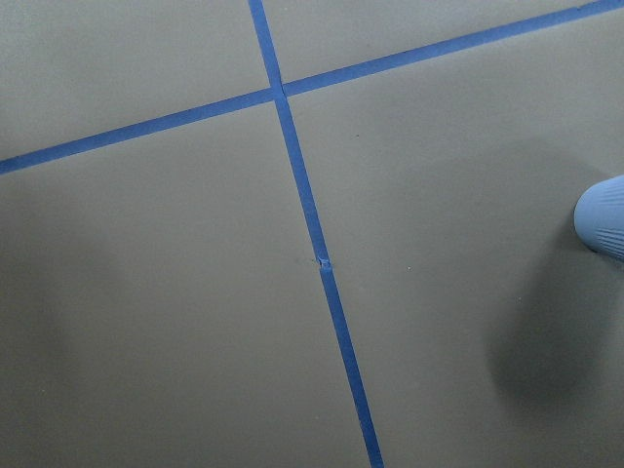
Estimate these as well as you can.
The camera is separated from the spot at [401, 427] by 35.5 centimeters.
The spot at [67, 223] and the spot at [119, 334] are 9.4 centimeters apart.
The z-distance from the camera to the spot at [385, 404] is 35.4 centimeters.
